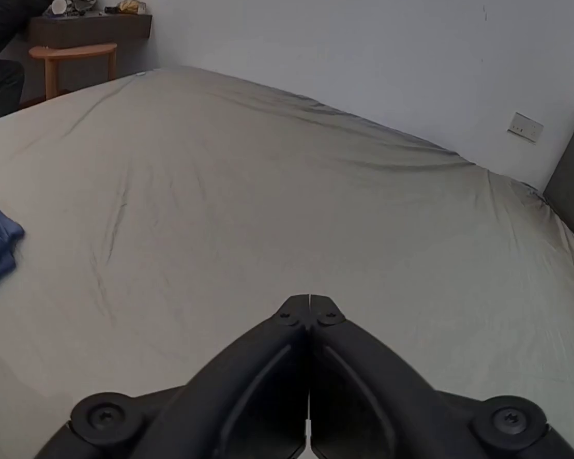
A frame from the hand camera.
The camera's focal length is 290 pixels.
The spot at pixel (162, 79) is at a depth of 1070 millimeters.
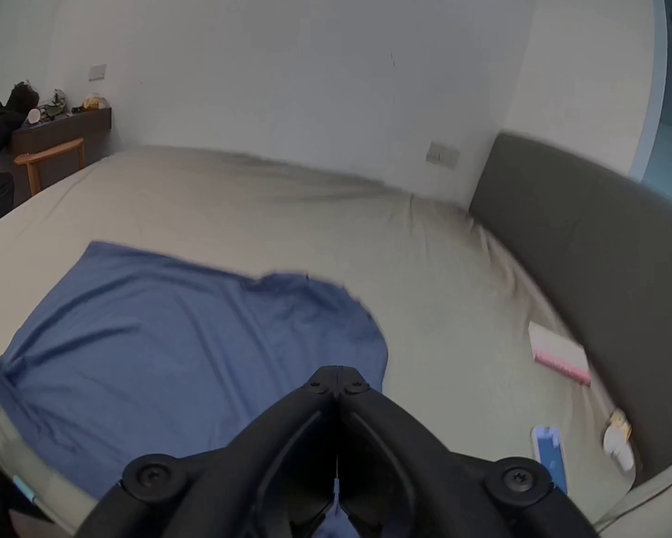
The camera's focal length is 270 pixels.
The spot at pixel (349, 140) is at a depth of 1222 millimeters.
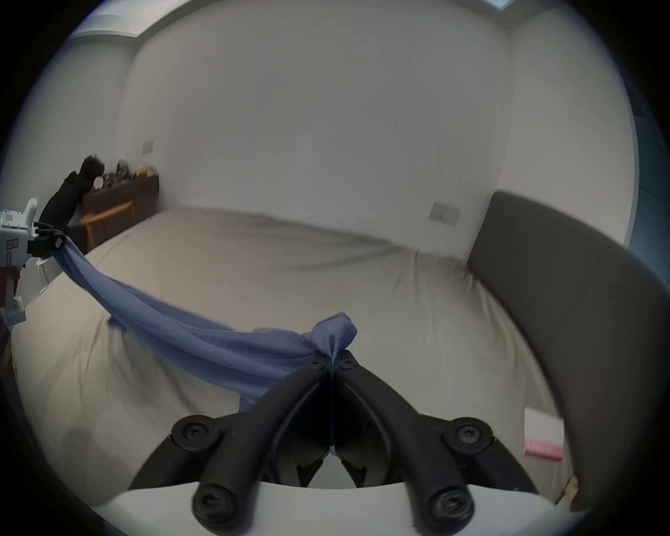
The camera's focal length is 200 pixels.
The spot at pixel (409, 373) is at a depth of 383 millimeters.
